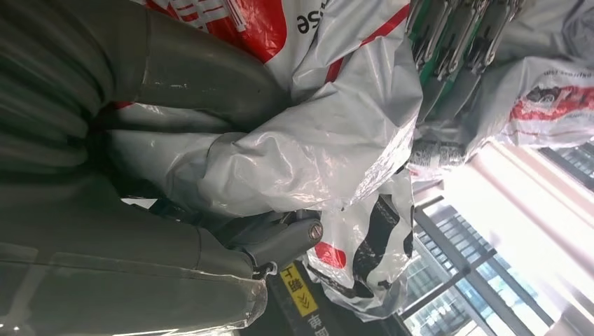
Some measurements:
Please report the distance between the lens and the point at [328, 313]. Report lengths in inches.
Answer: 11.0 inches.
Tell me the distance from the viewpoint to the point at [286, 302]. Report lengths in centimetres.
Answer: 27.9 centimetres.
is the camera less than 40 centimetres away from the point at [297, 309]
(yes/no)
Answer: Yes.
